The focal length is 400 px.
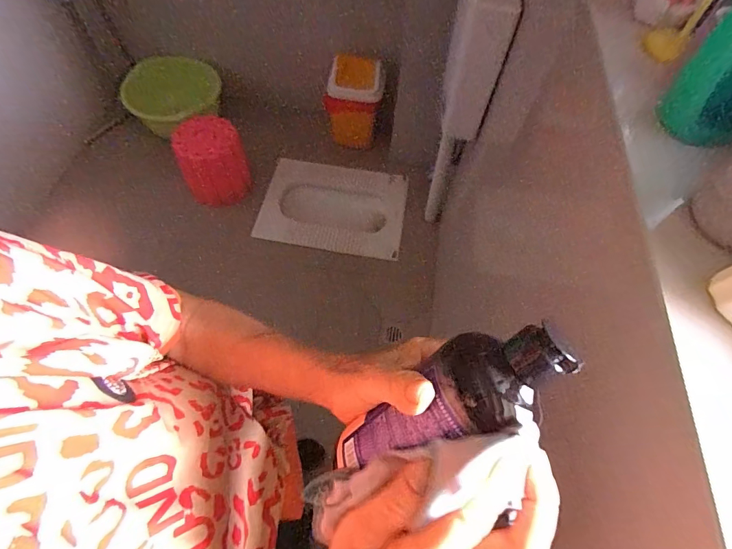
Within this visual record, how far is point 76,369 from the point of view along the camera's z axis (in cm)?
22.9

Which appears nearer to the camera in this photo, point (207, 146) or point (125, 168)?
point (207, 146)

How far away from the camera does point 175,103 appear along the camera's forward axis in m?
1.59

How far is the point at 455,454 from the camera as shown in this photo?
0.625 ft

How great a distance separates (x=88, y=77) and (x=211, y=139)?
0.60m

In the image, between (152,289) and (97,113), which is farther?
(97,113)

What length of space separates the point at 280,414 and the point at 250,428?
6.5 cm

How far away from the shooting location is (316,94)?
150.4 centimetres

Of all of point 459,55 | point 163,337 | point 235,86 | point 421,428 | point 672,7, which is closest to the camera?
point 421,428

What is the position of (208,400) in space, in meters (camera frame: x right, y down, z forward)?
(-0.130, 0.104, 0.327)

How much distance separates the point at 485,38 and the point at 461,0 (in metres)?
0.12

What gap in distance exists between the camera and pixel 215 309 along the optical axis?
35.1cm

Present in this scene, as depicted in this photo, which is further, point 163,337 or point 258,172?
point 258,172

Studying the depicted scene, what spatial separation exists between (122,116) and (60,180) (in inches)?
15.44

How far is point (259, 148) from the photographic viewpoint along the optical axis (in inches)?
65.23

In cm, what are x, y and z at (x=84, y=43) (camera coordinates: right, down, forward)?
(-112.5, -92.2, 157.9)

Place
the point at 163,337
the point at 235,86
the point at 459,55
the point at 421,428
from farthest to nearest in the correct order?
the point at 235,86 → the point at 459,55 → the point at 163,337 → the point at 421,428

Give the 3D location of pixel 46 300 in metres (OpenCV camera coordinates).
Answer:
(-0.191, 0.015, 0.237)

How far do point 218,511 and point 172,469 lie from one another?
0.06m

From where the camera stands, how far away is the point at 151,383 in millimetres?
301

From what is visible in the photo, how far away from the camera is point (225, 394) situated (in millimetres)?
359

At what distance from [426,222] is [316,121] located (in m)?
0.60

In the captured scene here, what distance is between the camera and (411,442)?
21.8 cm
